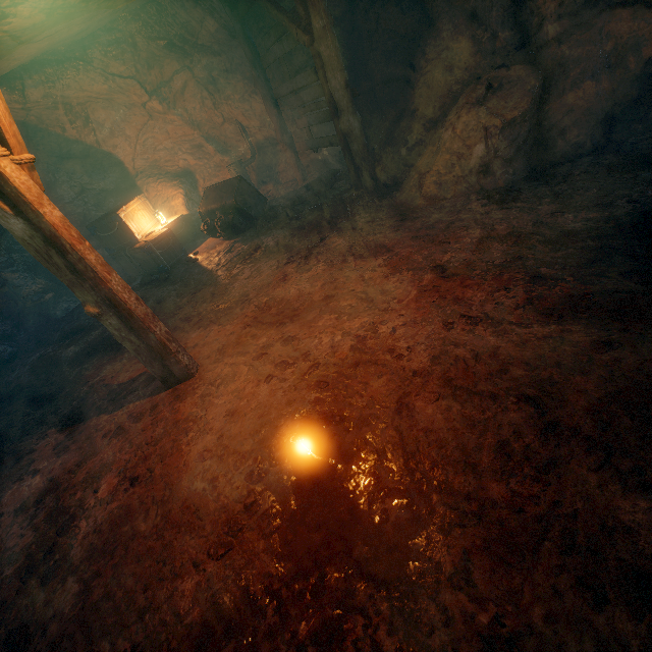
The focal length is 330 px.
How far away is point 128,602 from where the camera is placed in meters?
2.40

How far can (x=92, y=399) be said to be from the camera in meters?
5.04

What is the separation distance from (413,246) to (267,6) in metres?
5.79

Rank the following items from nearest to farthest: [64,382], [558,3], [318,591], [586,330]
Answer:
[318,591]
[586,330]
[558,3]
[64,382]

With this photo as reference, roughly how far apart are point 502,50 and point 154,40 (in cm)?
868

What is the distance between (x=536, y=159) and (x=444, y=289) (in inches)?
139

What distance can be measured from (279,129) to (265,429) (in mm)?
8996

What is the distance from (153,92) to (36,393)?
887cm

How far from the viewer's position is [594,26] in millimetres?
4527

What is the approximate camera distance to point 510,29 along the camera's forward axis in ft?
17.0

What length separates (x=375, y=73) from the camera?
7305mm

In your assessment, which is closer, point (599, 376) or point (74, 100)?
point (599, 376)

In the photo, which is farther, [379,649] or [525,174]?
[525,174]

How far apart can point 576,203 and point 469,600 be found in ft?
14.5

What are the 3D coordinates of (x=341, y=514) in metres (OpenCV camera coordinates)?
(0.11, 1.33, 2.29)

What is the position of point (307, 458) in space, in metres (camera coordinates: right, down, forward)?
(-0.16, 1.10, 2.69)

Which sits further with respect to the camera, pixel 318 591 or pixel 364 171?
pixel 364 171

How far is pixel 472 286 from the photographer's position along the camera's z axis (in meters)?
3.56

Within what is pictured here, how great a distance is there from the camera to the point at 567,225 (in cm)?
385

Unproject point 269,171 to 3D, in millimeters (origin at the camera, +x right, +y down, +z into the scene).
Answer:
(-1947, -5315, 11227)

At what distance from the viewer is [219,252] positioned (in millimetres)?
8375

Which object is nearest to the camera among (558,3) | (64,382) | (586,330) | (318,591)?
(318,591)

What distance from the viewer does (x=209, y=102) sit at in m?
10.2
